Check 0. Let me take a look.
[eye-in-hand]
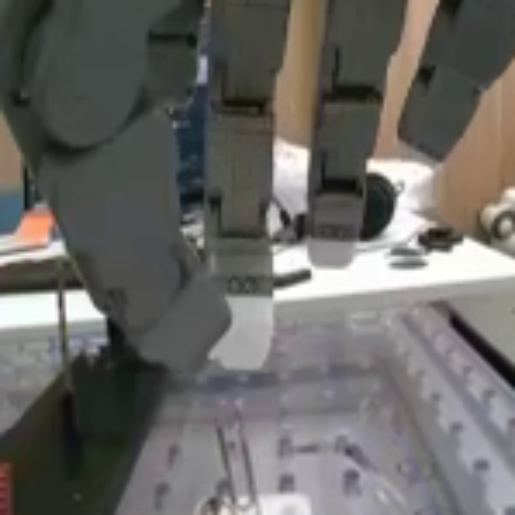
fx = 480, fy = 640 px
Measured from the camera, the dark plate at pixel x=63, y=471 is 0.191 metres away.
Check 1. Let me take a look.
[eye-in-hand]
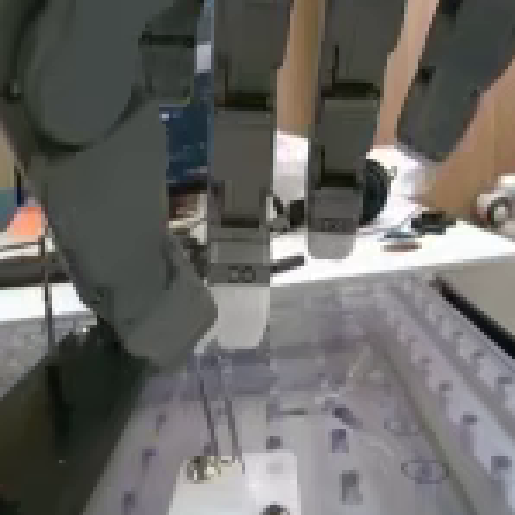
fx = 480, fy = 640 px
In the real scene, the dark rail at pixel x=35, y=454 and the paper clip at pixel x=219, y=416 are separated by 0.074 metres, point to point.
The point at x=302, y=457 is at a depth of 0.174 metres.
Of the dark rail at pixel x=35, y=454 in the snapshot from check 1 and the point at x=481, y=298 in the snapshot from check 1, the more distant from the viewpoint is the point at x=481, y=298 in the snapshot from check 1.
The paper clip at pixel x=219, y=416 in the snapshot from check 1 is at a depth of 0.207 metres.
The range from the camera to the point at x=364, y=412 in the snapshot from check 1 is 0.197 metres.
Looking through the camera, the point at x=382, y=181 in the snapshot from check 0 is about 0.934 metres away.
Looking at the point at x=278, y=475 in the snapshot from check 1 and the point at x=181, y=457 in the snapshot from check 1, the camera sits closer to the point at x=278, y=475 in the snapshot from check 1.
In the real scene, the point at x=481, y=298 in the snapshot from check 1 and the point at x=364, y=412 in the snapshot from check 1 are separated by 0.147 metres, point to point.
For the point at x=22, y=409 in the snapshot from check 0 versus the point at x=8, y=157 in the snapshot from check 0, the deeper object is the point at x=8, y=157 in the snapshot from check 0.
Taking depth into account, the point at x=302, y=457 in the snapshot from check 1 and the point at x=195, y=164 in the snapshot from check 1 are 0.835 metres apart.
